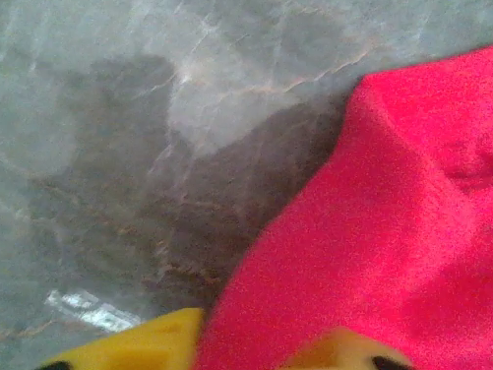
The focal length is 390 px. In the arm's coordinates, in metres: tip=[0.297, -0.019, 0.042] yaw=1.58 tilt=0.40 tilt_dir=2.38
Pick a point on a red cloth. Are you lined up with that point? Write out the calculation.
Red cloth: at (450, 120)
Going straight down, the gripper lands at: (193, 267)
Error right in the image ≈ 0.088 m
Error up in the image ≈ 0.044 m
Image right, in the arm's axes = (cos(yaw), sin(yaw)) = (cos(1.58), sin(1.58)) = (-0.009, 1.000)
Image up, in the arm's axes = (-sin(yaw), cos(yaw)) = (-1.000, -0.009)
Move = error right × image right + error up × image up = 0.088 × (-0.009, 1.000) + 0.044 × (-1.000, -0.009) = (-0.045, 0.088) m
Target = tip + move = (0.297, -0.019) + (-0.045, 0.088) = (0.252, 0.069) m
Length of the move = √((-0.045)² + 0.088²) = 0.099 m
Lined up (within 0.02 m)? 0.099 ≥ 0.02, so no
